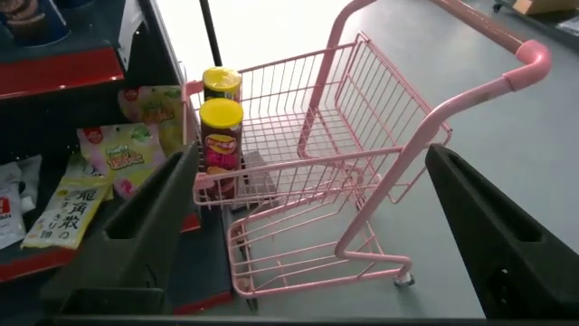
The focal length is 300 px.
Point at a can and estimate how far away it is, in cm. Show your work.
Position in the image: (222, 78)
Opposite edges: (204, 83), (240, 85)
Span in pixels = √((240 − 204)² + (85 − 83)²) = 36 px
Actual span ≈ 6.3 cm
Distance = focal length × actual span / span in pixels = 300 × 6.3 / 36 = 52.5 cm
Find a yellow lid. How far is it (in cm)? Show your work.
Position in the image: (222, 110)
Opposite edges: (199, 113), (242, 113)
Span in pixels = 242 − 199 = 43 px
Actual span ≈ 6.7 cm
Distance = focal length × actual span / span in pixels = 300 × 6.7 / 43 = 46.7 cm
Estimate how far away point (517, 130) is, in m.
1.70
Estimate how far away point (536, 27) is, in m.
2.36
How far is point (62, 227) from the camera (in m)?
0.66
